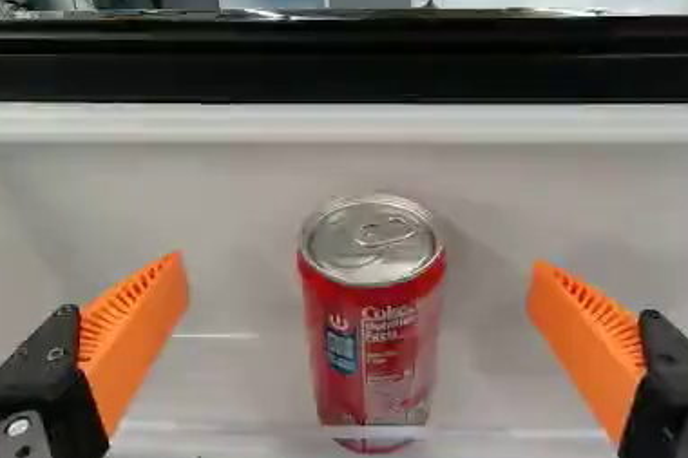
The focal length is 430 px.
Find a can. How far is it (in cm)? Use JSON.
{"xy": [372, 261], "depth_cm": 14.9}
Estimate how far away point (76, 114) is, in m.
0.17
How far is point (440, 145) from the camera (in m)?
0.17
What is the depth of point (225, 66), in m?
0.17
